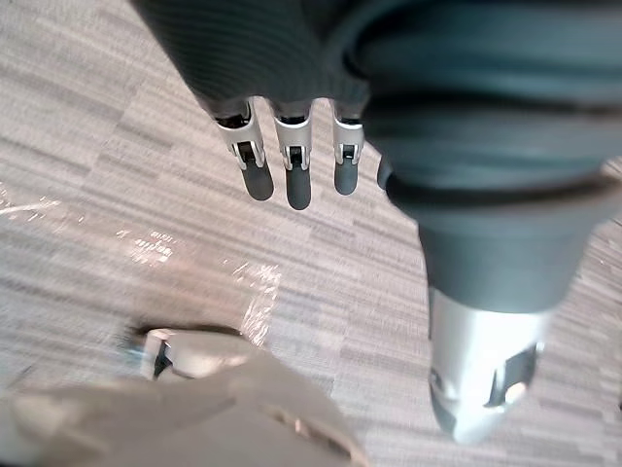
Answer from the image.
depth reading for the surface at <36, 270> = 0.415 metres.
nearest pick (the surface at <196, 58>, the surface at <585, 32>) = The surface at <585, 32>.
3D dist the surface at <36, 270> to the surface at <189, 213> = 0.222 metres.
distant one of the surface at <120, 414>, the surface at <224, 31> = The surface at <120, 414>.
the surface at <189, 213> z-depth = 0.515 metres.
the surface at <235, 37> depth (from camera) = 0.061 metres.
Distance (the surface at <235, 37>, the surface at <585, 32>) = 0.059 metres.
